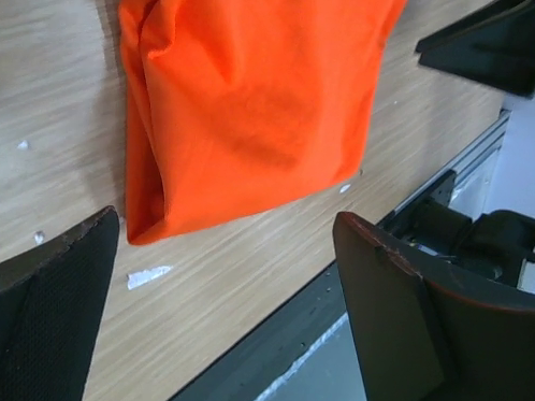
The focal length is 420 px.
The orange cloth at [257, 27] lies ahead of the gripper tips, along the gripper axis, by 0.13 m.
